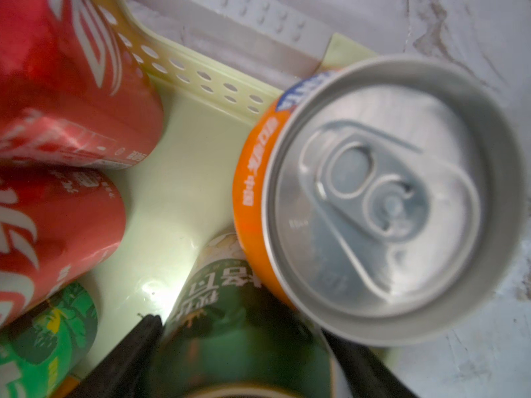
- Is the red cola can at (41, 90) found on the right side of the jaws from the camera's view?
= No.
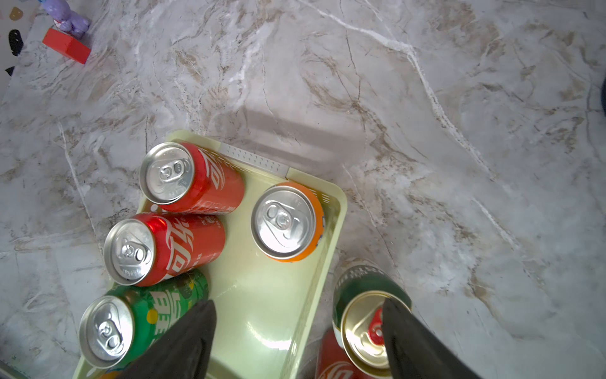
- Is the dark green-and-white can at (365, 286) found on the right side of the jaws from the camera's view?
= Yes.
